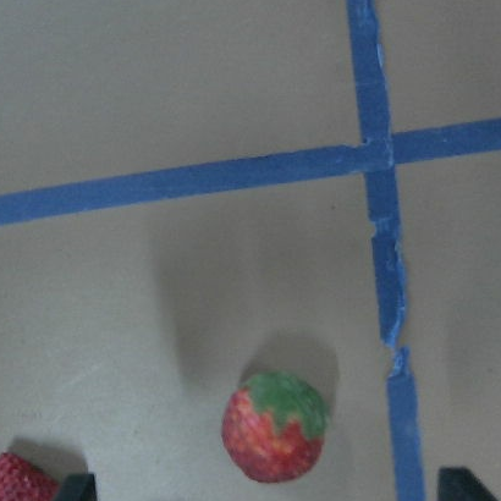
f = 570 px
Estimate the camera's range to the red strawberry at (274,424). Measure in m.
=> 0.174
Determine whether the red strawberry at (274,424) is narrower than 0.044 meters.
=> Yes
